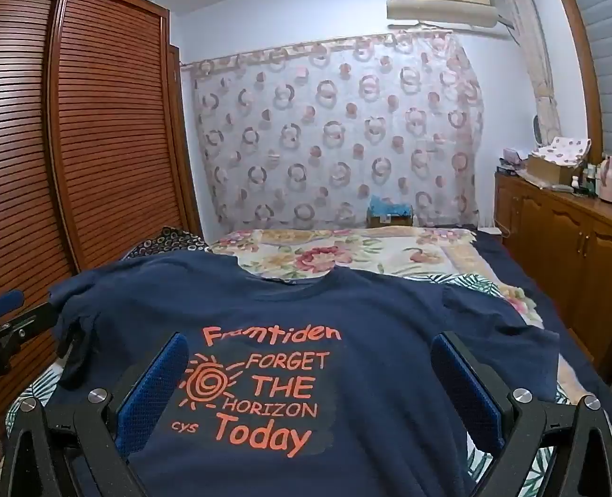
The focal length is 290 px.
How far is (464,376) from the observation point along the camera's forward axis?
8.1 cm

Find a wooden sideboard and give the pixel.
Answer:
(594, 240)

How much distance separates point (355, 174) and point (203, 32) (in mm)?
1805

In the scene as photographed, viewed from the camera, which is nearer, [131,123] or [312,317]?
[312,317]

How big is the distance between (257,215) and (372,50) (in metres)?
1.599

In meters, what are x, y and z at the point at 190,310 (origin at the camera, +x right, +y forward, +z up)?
(-0.169, 0.405, -0.091)

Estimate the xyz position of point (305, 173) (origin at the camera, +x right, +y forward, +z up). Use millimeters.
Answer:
(-8, 2210, 570)

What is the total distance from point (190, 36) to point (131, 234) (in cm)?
201.7

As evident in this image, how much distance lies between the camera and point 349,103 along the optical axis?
195.6 cm

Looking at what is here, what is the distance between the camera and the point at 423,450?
0.187 metres

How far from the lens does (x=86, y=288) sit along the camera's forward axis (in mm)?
377

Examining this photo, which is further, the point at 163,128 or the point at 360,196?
the point at 360,196

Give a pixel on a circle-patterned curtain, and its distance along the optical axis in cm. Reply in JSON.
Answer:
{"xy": [339, 136], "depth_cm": 206.1}

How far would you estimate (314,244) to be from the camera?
1.453 meters

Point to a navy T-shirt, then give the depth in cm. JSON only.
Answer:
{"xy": [382, 320], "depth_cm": 37.3}

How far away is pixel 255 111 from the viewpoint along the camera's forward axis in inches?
82.56

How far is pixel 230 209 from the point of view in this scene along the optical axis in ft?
7.989

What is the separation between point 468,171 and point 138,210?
213.1cm

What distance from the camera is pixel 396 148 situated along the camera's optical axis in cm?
200.7
